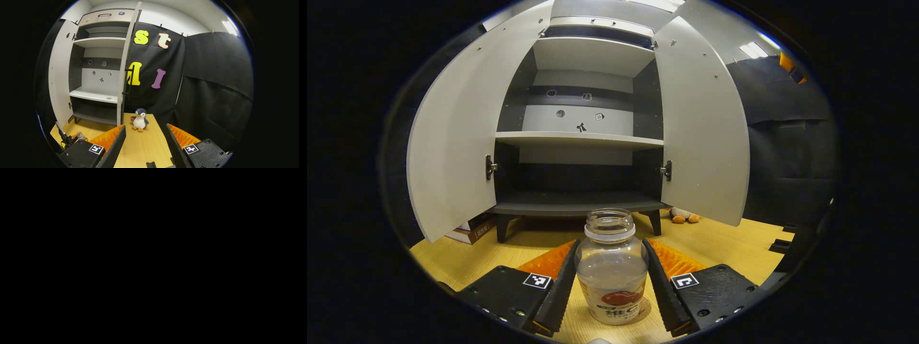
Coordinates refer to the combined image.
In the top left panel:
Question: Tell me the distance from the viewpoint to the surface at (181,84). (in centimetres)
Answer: 133.2 centimetres

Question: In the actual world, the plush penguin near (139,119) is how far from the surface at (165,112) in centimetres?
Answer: 81.6 centimetres

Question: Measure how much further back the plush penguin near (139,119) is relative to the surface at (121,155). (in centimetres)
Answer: 33.3 centimetres

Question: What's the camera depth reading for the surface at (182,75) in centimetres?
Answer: 133.3 centimetres

